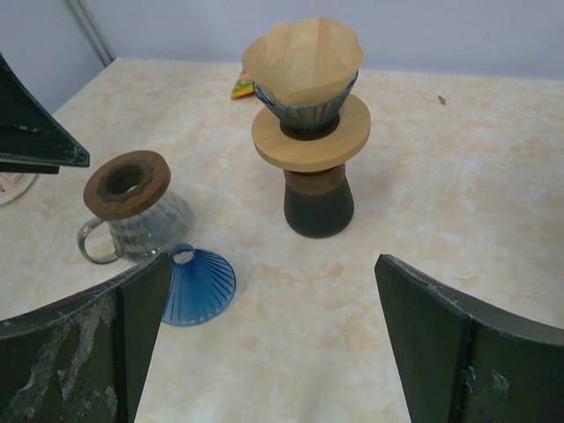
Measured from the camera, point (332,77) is 26 cm away.
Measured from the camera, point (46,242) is 50 cm away.
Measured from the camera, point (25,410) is 7 cm away.
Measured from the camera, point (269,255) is 43 cm away.
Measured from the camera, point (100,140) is 64 cm away.
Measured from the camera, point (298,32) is 33 cm away.
